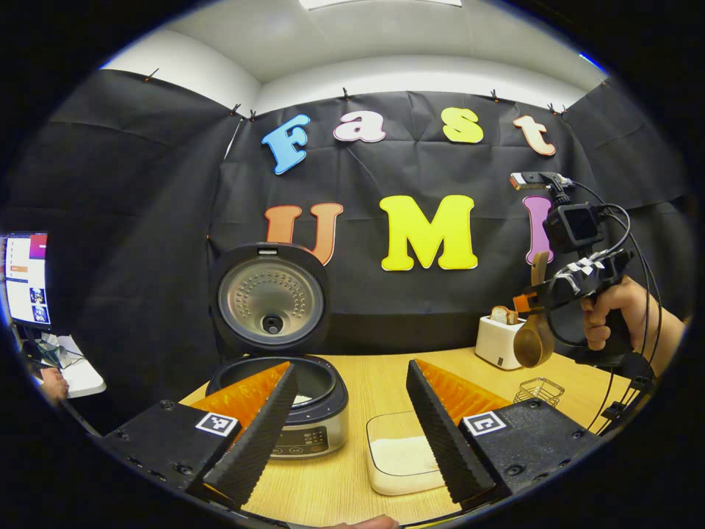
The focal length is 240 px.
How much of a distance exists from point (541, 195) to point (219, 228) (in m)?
1.279

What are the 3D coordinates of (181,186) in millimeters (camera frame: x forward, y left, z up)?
(732, 714, 367)

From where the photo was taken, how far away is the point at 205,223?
85.6 centimetres

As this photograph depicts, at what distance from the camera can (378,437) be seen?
0.965ft

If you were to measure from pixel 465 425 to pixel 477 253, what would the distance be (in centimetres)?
74.3

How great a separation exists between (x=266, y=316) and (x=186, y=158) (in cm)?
91.0

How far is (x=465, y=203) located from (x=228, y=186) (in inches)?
38.03

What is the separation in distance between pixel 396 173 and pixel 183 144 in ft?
3.060

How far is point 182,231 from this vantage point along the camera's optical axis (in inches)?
29.79

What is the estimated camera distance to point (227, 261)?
341 millimetres

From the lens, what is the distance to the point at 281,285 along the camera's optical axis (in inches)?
15.37

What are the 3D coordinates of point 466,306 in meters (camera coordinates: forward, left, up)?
(0.699, -0.377, -0.155)

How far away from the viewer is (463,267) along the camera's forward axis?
70.3 centimetres

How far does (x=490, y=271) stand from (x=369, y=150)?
65.8 cm

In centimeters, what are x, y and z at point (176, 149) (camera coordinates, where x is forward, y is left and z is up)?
(67.2, 75.6, 56.1)

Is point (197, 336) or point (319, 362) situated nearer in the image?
point (319, 362)

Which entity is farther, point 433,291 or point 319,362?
point 433,291

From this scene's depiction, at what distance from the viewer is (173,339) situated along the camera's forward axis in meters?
0.676

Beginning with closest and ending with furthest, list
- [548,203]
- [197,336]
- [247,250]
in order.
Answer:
[247,250] < [548,203] < [197,336]

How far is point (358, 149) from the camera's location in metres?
0.805

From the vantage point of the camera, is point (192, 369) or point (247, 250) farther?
point (192, 369)

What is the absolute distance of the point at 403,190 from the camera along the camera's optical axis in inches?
29.93

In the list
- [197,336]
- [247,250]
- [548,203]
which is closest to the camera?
[247,250]
